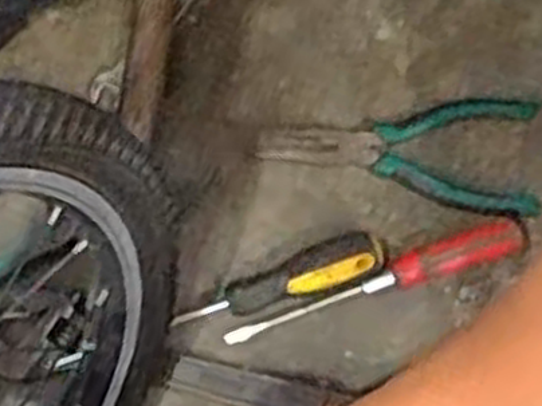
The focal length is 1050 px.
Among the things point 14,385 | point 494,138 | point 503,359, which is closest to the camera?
point 503,359

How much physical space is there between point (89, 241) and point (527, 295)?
0.863ft

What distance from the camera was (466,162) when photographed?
73.3 centimetres

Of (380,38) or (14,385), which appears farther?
(380,38)

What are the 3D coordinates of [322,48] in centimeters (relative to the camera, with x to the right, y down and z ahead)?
(3.6, -10.8, 74.2)

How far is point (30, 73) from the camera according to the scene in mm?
727

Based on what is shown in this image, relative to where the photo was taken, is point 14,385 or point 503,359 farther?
point 14,385

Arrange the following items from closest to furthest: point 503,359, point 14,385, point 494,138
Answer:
point 503,359
point 14,385
point 494,138

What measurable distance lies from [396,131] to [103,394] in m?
0.260

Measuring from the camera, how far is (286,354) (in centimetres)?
69.5

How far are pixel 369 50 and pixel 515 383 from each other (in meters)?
0.435

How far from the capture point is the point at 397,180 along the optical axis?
72.6 centimetres

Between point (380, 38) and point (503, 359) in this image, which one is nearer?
point (503, 359)

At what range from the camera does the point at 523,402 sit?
1.110 feet

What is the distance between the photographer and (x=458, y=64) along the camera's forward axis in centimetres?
74.9

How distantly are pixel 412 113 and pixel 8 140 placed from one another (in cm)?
38.4

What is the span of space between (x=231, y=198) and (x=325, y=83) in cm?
10.5

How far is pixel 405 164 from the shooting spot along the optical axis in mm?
726

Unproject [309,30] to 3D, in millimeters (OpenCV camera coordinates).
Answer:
(26, -122, 744)

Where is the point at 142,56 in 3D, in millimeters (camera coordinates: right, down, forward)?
(-85, -98, 694)

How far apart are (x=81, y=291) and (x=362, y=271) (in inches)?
7.19

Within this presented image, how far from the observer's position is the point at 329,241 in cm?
69.8

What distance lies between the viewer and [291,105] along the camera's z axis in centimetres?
73.2
